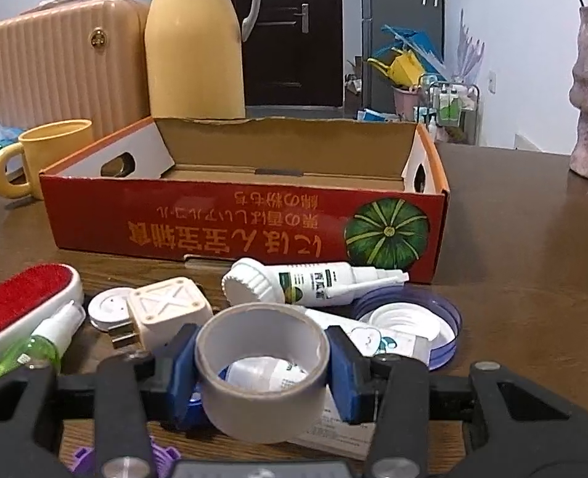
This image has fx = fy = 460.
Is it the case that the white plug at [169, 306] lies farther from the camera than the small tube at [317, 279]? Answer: no
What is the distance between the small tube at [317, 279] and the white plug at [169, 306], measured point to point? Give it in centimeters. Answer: 9.4 cm
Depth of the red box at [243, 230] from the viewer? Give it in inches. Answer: 13.1 in
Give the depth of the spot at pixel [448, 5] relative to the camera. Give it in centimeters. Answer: 252.7 cm
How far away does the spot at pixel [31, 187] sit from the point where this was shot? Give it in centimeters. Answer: 49.0 cm
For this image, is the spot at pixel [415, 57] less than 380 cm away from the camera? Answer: yes
